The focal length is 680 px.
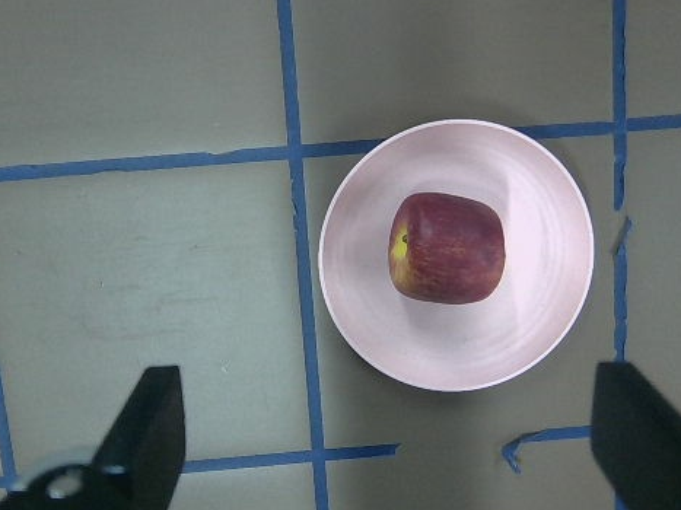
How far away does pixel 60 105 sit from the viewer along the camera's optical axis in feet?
1.581

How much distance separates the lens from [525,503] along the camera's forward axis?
55.9cm

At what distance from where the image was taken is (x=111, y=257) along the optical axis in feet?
1.659

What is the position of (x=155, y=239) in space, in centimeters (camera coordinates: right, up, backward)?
(-13.7, 1.1, -50.4)

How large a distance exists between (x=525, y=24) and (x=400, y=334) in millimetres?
245

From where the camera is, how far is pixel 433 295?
0.445m

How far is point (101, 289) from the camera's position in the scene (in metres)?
0.510

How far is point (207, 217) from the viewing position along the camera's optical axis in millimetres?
503

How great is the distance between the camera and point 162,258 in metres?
0.508

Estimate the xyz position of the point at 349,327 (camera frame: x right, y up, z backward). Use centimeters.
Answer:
(0.6, -5.2, -50.1)

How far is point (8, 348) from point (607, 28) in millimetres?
503

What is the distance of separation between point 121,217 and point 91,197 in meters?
0.026

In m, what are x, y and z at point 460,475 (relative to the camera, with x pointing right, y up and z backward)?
(0.095, -0.175, -0.552)

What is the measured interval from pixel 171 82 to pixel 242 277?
152 millimetres

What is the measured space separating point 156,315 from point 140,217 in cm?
7.5

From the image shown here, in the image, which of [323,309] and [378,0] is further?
[323,309]

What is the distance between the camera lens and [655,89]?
0.496m

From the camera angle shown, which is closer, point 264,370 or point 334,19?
point 334,19

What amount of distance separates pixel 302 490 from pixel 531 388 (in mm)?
197

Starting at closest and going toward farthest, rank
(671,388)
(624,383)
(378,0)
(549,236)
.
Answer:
(624,383) < (378,0) < (549,236) < (671,388)

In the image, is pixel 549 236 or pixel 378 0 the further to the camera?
pixel 549 236

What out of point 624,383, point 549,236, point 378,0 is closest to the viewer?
point 624,383

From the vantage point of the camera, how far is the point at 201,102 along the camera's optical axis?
1.593 feet
